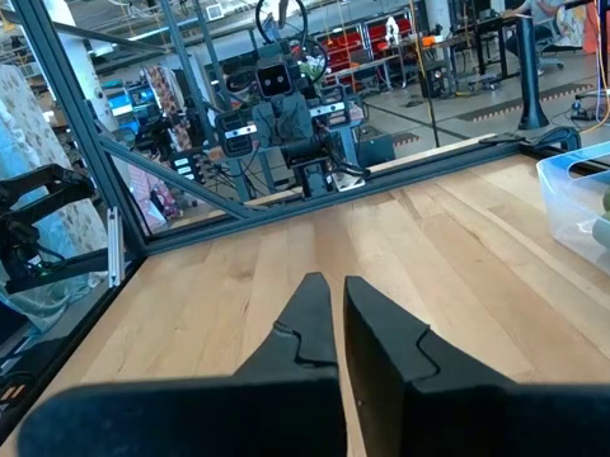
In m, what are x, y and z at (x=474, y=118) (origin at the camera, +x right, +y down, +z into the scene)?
(1.630, -1.056, 3.960)

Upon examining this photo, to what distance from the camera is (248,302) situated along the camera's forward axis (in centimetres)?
50.9

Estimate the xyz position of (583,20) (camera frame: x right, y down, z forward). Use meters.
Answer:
(3.546, -2.642, 5.220)

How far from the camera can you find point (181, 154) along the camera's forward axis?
215.9 centimetres

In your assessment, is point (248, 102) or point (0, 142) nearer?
point (248, 102)

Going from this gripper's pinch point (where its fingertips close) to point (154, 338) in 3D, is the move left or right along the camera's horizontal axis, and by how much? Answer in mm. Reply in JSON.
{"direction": "left", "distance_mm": 190}

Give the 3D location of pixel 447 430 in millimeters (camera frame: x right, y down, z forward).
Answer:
(18, 25, 51)

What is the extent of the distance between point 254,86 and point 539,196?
432 millimetres

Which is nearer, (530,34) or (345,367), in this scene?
(345,367)

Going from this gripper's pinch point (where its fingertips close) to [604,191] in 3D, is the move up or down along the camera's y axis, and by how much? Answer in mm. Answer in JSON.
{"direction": "up", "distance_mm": 58}

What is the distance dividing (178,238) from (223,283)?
0.251 m

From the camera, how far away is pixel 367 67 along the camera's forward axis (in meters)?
4.718

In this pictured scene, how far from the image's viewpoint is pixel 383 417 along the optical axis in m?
0.072

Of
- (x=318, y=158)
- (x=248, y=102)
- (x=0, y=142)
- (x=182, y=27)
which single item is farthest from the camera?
(x=182, y=27)

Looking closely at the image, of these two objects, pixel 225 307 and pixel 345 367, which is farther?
pixel 225 307

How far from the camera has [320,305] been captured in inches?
3.34

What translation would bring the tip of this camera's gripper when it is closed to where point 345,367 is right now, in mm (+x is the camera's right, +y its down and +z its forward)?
(24, 99, 240)

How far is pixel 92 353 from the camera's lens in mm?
499

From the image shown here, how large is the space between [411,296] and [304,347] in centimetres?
37.8

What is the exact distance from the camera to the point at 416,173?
2.437 ft

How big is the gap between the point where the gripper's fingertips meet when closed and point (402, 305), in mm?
324

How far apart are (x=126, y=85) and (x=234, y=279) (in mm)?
4340

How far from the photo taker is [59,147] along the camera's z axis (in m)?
3.529

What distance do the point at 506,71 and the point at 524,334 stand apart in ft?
17.475

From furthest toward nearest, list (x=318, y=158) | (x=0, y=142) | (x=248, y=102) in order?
(x=0, y=142)
(x=318, y=158)
(x=248, y=102)

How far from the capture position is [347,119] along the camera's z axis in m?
0.586

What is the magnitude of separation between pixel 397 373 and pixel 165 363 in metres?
0.423
